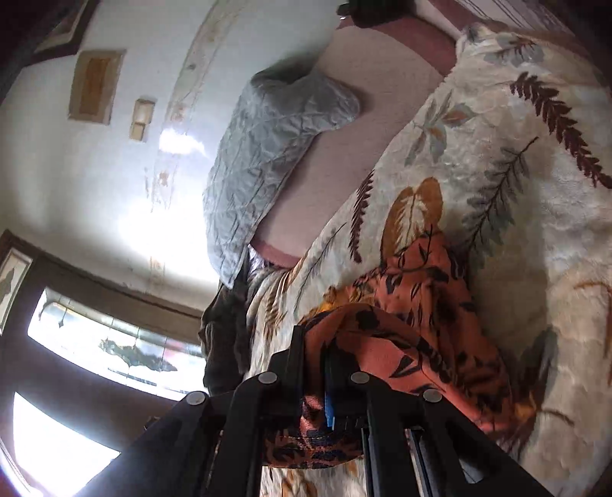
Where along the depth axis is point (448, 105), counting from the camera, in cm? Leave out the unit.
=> 26.4
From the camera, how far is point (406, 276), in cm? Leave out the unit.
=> 24.1
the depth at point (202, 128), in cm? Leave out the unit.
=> 65.0
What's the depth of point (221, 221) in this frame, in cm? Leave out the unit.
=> 57.5
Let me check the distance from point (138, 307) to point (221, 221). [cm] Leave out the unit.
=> 107.7
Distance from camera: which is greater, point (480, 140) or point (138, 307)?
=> point (138, 307)
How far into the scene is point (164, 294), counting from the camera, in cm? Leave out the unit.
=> 129.6
